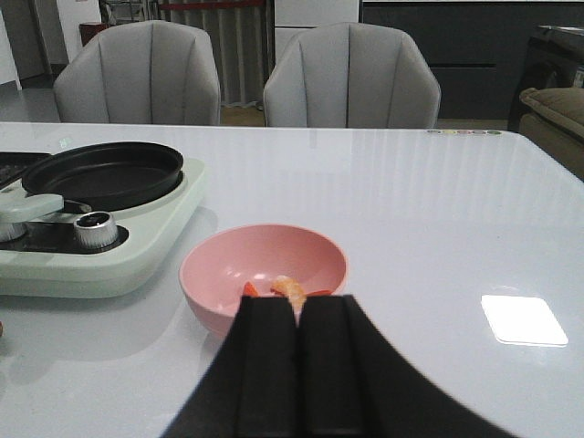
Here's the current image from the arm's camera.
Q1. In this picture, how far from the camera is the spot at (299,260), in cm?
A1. 39.6 cm

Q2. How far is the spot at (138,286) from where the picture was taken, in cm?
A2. 37.8 cm

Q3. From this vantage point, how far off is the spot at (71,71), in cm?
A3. 125.3 cm

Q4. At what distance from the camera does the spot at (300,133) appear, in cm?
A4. 86.1 cm

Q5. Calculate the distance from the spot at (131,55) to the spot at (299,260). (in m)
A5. 1.138 m

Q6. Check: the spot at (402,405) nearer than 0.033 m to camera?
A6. no

